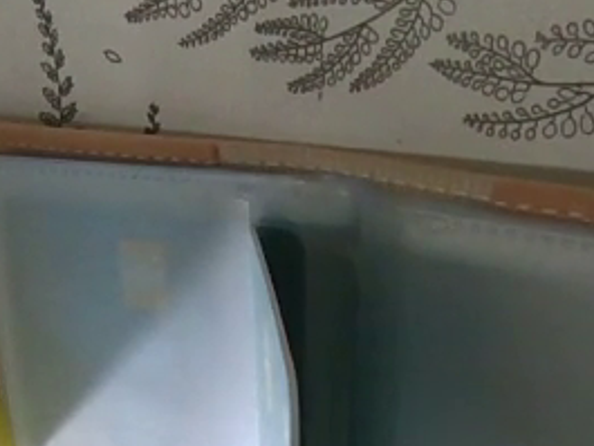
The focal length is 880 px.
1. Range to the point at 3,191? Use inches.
The depth is 6.1 inches.
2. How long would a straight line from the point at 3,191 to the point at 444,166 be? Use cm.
Straight line: 8.1 centimetres.
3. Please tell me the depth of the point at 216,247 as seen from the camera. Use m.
It's about 0.133 metres away.
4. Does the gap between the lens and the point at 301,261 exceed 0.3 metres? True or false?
False
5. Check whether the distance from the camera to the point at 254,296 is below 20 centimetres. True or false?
True
